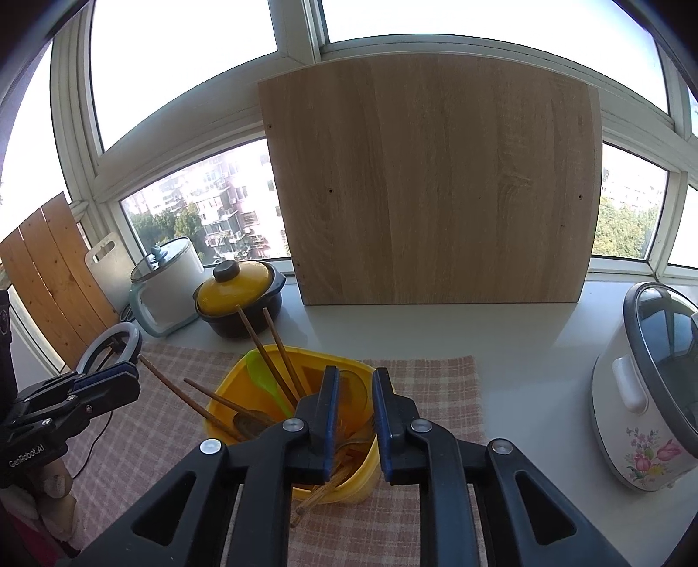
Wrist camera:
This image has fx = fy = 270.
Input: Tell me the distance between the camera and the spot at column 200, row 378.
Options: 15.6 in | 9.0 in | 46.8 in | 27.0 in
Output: 15.6 in
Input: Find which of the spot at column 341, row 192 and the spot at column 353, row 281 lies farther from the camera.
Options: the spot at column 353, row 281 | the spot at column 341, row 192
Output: the spot at column 353, row 281
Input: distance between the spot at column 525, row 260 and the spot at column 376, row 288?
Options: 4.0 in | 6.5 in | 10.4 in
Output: 10.4 in
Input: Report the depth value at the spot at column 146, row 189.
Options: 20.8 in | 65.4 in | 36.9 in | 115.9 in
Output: 20.8 in
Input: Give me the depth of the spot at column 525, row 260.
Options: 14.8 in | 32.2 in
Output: 14.8 in
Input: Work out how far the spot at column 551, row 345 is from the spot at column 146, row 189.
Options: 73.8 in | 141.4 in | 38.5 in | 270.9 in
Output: 38.5 in
